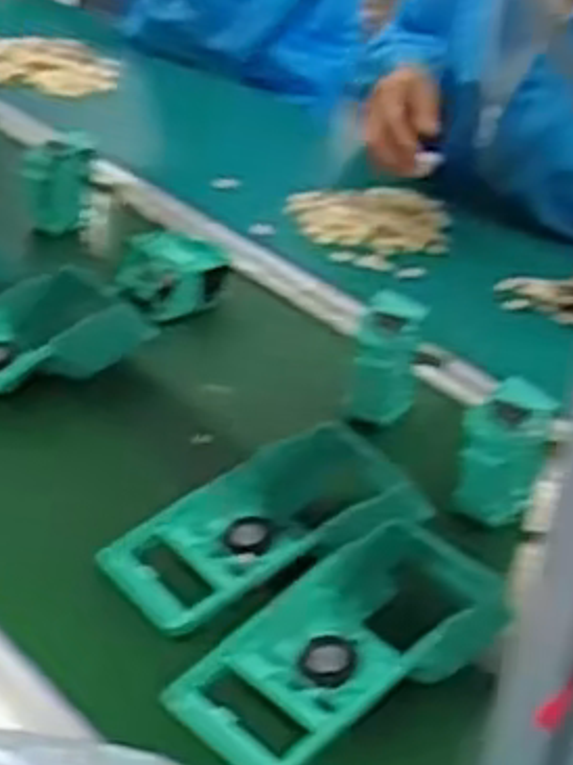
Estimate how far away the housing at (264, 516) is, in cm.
75.4
